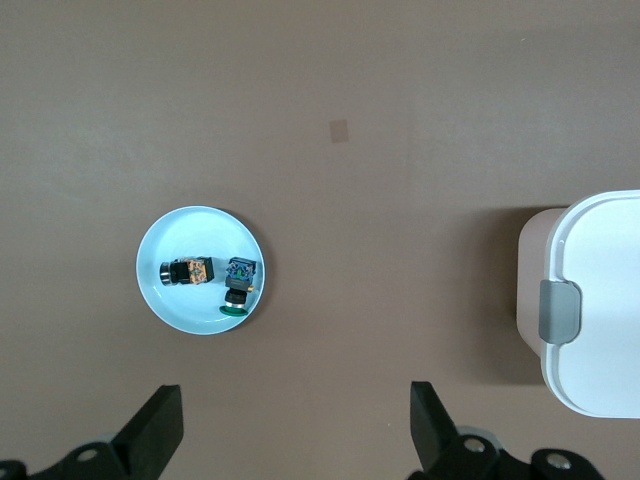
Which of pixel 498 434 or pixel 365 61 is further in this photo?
pixel 498 434

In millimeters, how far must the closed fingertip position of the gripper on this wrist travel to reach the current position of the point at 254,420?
481

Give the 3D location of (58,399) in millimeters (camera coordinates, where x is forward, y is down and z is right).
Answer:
(603, 243, -415)

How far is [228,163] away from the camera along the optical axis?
54.2cm

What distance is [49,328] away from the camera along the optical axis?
1.932 ft

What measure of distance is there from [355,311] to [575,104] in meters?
0.404

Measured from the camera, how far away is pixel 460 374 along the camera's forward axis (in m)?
0.561

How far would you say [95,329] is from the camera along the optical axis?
0.585m

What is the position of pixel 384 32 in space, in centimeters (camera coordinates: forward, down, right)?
(50.8, -28.0, 8.1)

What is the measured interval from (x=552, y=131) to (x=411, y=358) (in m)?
0.366

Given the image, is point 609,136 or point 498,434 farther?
point 498,434

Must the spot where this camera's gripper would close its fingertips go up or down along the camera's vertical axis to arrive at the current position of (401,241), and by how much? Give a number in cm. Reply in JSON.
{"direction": "up", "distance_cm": 6.6}

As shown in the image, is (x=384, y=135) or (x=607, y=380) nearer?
(x=607, y=380)

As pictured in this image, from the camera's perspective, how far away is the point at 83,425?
0.606 m

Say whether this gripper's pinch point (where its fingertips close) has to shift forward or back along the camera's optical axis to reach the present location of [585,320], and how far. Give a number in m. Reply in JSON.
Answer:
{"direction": "forward", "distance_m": 0.224}

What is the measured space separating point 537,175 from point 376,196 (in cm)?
21.8

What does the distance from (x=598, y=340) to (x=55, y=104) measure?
73.9 centimetres

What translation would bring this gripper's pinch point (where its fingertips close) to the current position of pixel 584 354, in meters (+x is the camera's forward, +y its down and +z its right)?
(0.228, 0.050, 0.277)

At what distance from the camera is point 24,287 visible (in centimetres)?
58.2

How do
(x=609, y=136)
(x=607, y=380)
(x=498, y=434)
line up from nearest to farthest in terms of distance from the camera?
1. (x=607, y=380)
2. (x=609, y=136)
3. (x=498, y=434)

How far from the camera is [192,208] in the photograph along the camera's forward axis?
53.4 cm

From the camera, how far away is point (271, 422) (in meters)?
0.587

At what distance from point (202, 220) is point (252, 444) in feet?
1.151

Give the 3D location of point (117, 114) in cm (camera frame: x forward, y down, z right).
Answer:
(54.2, -18.3, -29.0)

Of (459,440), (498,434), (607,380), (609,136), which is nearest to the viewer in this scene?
(459,440)

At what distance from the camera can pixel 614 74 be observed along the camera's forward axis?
499mm

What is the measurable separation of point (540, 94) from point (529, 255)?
217mm
